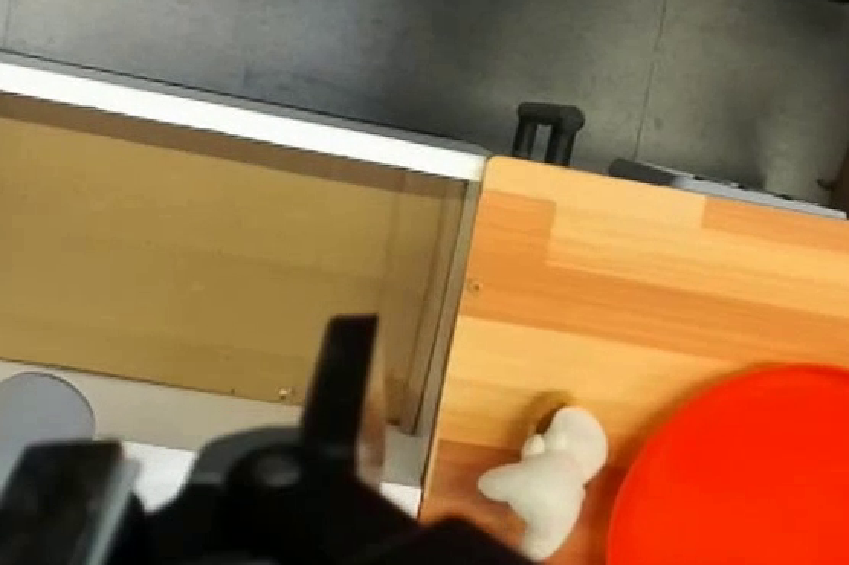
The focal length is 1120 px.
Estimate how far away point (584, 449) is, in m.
0.523
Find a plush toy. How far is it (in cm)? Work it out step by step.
Pixel: (552, 480)
Edges: (516, 516), (606, 437)
Span in the image = √((606 − 516)² + (516 − 437)²) = 120 px
True span ≈ 5.6 cm
Depth = focal length × true span / span in the image = 1120 × 5.6 / 120 = 52.3 cm
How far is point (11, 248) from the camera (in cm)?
60.9
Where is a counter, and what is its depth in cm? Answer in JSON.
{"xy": [684, 274], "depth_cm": 54.0}
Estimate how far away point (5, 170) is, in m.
0.602
